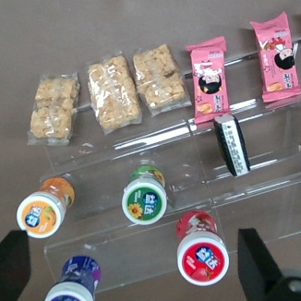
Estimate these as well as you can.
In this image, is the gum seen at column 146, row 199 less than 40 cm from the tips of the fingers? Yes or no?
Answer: Yes
